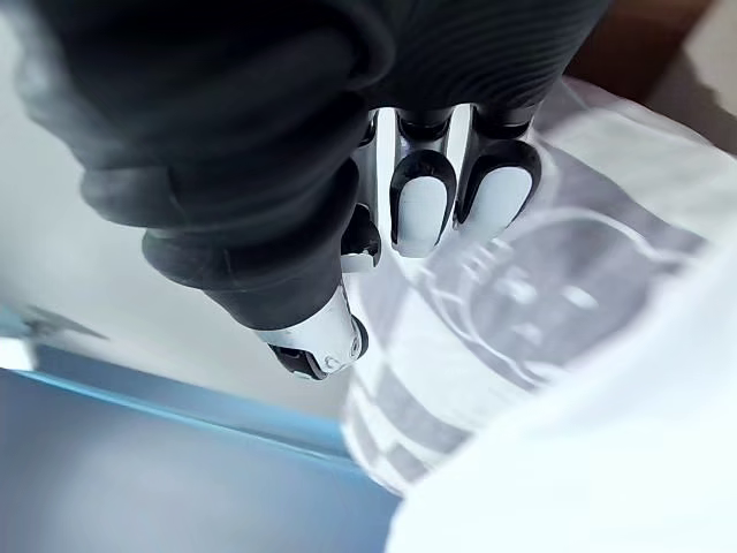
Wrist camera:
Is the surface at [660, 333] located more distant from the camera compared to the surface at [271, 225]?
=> Yes.
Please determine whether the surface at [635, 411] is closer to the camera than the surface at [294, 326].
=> No.
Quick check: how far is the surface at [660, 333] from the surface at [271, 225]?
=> Approx. 214 millimetres.
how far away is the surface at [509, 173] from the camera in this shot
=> Approx. 105 millimetres.
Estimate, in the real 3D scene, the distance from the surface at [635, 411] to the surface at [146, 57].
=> Approx. 239 millimetres.
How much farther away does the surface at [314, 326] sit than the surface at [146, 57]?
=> Approx. 57 millimetres.
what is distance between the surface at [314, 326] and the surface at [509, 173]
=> Approx. 74 millimetres.
